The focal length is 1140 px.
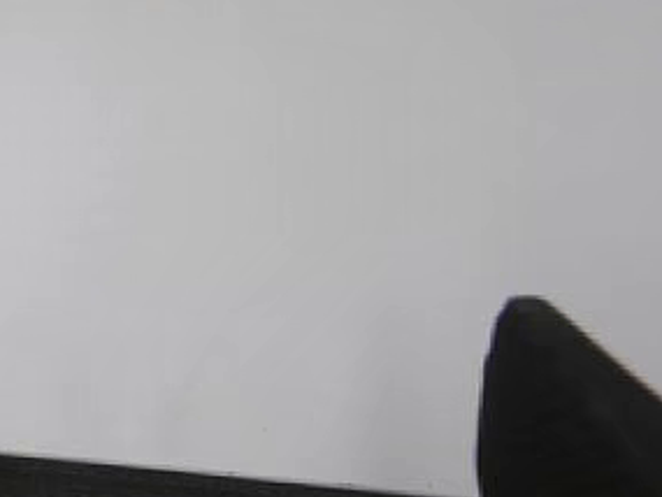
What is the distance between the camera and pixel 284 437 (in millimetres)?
304

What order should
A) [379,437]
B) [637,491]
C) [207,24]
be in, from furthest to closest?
[207,24] > [379,437] > [637,491]

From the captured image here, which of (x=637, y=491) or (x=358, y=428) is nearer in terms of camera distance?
(x=637, y=491)

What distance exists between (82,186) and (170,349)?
0.05 metres

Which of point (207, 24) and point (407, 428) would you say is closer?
point (407, 428)

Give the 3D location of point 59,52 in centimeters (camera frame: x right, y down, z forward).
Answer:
(-8.0, -5.8, 32.7)

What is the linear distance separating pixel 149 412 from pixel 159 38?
0.11 meters

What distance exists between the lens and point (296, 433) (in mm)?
305

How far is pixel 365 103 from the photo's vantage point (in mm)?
329

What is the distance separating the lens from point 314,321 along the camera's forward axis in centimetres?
31.2

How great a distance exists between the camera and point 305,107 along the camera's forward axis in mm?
327

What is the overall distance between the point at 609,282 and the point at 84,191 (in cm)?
14.7

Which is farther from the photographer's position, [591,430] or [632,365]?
[632,365]

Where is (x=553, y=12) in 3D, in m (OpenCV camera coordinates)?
(0.066, -0.070, 0.339)

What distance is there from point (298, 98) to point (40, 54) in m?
0.08

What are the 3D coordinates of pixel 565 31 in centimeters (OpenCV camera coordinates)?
(6.9, -6.4, 33.8)

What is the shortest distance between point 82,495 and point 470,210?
0.71 metres

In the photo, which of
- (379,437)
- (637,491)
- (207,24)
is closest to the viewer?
(637,491)

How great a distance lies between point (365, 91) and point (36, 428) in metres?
0.13

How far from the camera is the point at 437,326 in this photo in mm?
314

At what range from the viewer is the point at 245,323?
0.31 meters

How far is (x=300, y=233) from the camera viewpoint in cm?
31.8

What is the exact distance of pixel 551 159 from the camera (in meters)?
0.33
